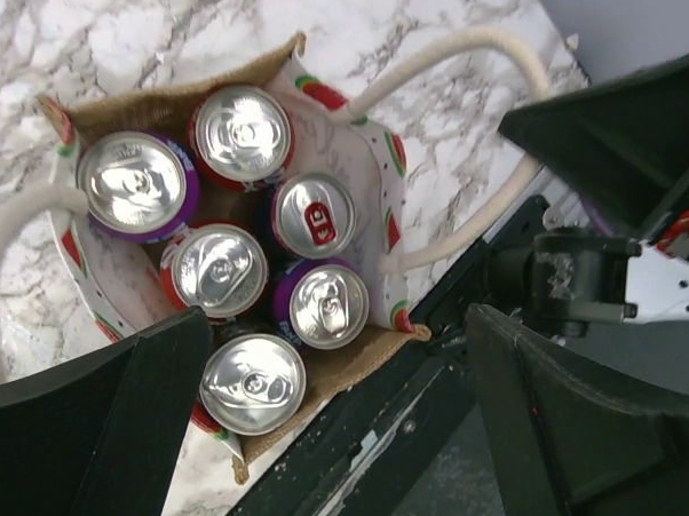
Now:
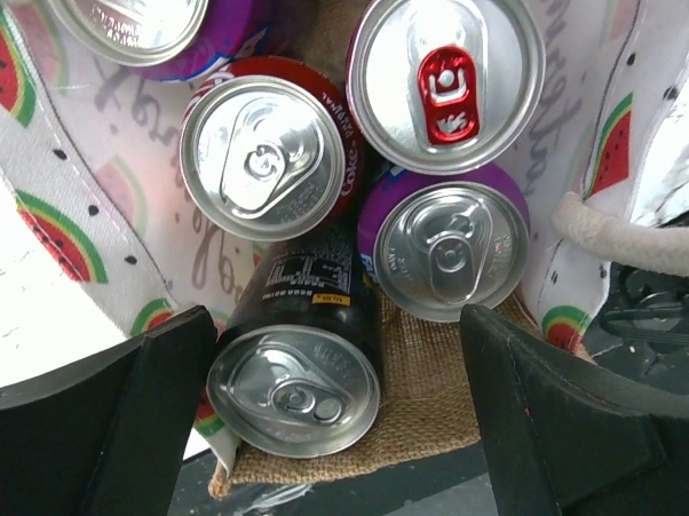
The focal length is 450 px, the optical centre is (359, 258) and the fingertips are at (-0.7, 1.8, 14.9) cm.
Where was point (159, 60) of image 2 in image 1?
[157, 227]
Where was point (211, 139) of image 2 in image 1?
[188, 264]
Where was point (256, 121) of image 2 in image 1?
[214, 249]
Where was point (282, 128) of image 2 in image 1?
[228, 251]
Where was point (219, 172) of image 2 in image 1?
[194, 281]
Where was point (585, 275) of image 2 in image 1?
[398, 285]
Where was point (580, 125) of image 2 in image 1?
[374, 227]
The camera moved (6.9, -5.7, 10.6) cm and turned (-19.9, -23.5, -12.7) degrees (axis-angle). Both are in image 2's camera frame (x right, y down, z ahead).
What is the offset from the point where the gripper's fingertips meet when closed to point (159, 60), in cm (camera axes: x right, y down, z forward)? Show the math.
Same point in image 1: (157, 227)
Lens distortion: small
Corrected for the turn = (157, 227) rotated by (19.9, 23.5, 12.7) degrees = (374, 44)
Shift in x = 374 − 159 = 215 px
Pixels from centre = 374 − 359 = 15 px
Depth = (focal length × move right − pixels from centre × move ahead) / shift = (450 × 6.9 − 15 × 10.6) / 215 = (3105 − 159) / 215 = 2946 / 215 = 13.7 cm
Right of the camera = (x − centre x) × depth / focal length = (159 − 359) × 13.7 / 450 = -6.1 cm
Down from the camera = (y − centre y) × depth / focal length = (60 − 258) × 13.7 / 450 = -6.0 cm
From the fingertips = (right, down, depth) − fingertips = (-6.1, -6.0, 13.7) − (-0.7, 1.8, 14.9) = (-5.4, -7.8, -1.2) cm
Would closing now pinch that exact spot? no
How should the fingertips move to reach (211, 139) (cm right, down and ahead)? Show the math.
Same point in image 1: (188, 264)
Lens distortion: small
Corrected for the turn = (188, 264) rotated by (19.9, 23.5, 12.7) degrees = (397, 88)
Shift in x = 397 − 211 = 186 px
Pixels from centre = 397 − 359 = 38 px
Depth = (focal length × move right − pixels from centre × move ahead) / shift = (450 × 6.9 − 38 × 10.6) / 186 = (3105 − 402.8) / 186 = 2702.2 / 186 = 14.5 cm
Right of the camera = (x − centre x) × depth / focal length = (211 − 359) × 14.5 / 450 = -4.8 cm
Down from the camera = (y − centre y) × depth / focal length = (139 − 258) × 14.5 / 450 = -3.8 cm
From the fingertips = (right, down, depth) − fingertips = (-4.8, -3.8, 14.5) − (-0.7, 1.8, 14.9) = (-4.1, -5.6, -0.4) cm
Would closing now pinch that exact spot? no
